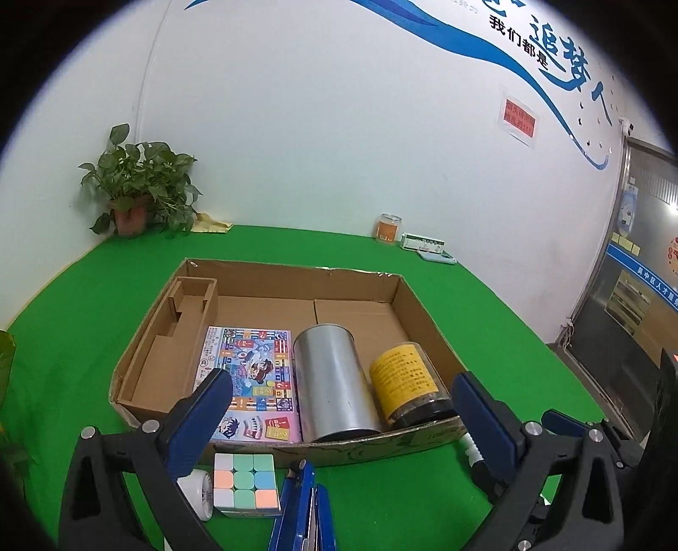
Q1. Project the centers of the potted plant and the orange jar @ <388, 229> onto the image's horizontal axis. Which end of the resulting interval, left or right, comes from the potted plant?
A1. left

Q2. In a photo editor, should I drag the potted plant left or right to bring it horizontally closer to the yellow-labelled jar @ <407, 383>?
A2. right

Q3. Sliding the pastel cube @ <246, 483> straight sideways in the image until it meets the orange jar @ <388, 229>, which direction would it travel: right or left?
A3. right

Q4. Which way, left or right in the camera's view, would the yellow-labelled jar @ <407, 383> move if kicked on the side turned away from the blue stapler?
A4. left

